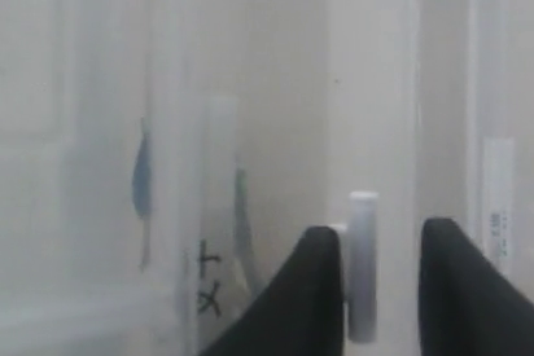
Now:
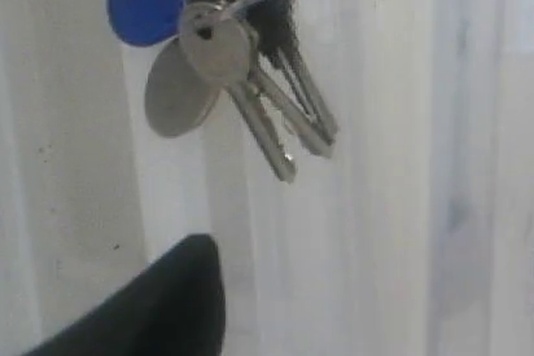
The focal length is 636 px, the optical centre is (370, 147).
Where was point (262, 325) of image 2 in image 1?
out of view
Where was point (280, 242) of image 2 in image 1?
out of view
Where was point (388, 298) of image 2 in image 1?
out of view
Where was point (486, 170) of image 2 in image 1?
out of view
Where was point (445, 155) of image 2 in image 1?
out of view
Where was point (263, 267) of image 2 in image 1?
out of view
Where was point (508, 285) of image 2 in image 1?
out of view
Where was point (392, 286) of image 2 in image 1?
out of view
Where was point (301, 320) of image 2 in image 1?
out of view
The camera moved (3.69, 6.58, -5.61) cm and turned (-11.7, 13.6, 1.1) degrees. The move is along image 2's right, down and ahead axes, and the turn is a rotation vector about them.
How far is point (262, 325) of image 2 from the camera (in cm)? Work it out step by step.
In image 1: out of view, so can't triangulate
Depth by eye ≈ 29.3 cm
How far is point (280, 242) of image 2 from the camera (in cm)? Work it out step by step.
In image 1: out of view, so can't triangulate
Depth by eye ≈ 28.6 cm
